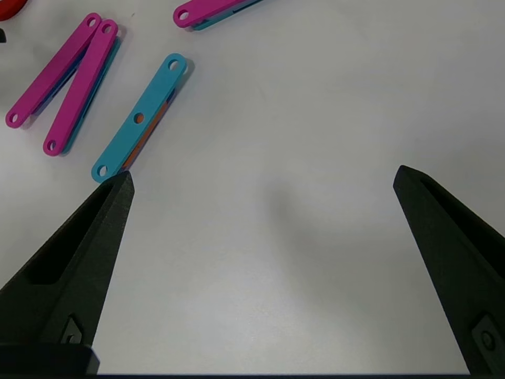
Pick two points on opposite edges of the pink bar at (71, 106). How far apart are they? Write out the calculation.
Real size: about 12.9 cm
Edges: (49, 155), (112, 20)
Size in pixels = sqrt((112 - 49)^2 + (155 - 20)^2) = 149 px
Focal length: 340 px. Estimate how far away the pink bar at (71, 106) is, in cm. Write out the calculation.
Depth = focal length * real size / size in pixels = 340 * 12.9 / 149 = 29.4 cm
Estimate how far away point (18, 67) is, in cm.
33.7
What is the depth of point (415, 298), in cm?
19.8
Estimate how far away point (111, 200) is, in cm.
10.7
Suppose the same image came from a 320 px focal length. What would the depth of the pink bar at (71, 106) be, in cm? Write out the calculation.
Depth = focal length * real size / size in pixels = 320 * 12.9 / 149 = 27.7 cm
